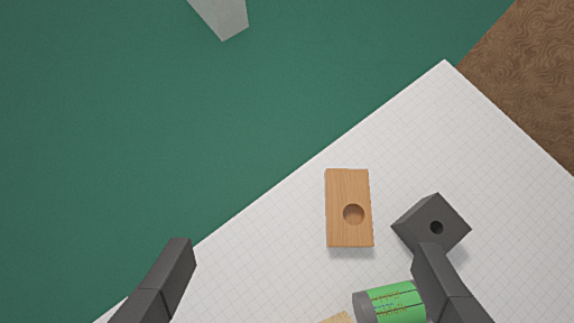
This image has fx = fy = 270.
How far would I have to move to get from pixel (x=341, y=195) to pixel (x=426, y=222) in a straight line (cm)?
12
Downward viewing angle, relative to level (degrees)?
70
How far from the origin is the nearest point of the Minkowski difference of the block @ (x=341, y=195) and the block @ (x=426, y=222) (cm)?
3
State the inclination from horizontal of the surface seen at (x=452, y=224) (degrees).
0
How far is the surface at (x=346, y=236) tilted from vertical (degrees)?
90
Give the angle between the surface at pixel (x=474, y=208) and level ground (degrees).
0
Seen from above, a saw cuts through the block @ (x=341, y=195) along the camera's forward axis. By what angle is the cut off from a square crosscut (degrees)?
89
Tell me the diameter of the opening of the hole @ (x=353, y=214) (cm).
3
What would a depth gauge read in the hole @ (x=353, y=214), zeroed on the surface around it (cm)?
2
